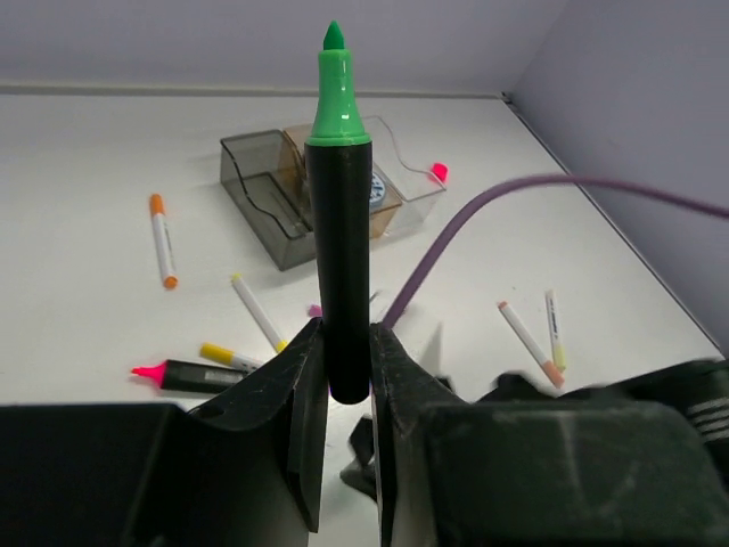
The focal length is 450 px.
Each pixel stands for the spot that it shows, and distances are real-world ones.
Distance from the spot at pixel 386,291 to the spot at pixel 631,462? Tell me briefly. The distance is about 0.504 metres.
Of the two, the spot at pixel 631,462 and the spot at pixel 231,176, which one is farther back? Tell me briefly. It's the spot at pixel 231,176.
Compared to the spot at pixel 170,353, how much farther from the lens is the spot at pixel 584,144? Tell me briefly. The spot at pixel 584,144 sits 0.456 metres further back.
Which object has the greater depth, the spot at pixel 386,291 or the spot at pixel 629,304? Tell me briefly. I'd go with the spot at pixel 629,304.
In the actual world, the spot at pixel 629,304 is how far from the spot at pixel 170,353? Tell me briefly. Estimated: 0.642 metres.
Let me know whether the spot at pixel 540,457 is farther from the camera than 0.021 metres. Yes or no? yes
